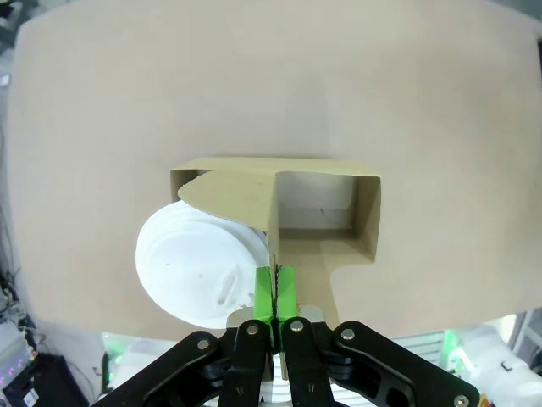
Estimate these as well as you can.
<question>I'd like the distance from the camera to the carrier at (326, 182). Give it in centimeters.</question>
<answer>42.8 cm.</answer>
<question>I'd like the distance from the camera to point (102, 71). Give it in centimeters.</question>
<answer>40.6 cm.</answer>
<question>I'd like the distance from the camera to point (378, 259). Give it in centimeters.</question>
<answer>44.1 cm.</answer>
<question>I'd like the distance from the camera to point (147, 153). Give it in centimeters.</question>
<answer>42.6 cm.</answer>
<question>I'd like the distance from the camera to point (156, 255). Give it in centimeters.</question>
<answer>25.3 cm.</answer>
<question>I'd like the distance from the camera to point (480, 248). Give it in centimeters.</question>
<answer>43.3 cm.</answer>
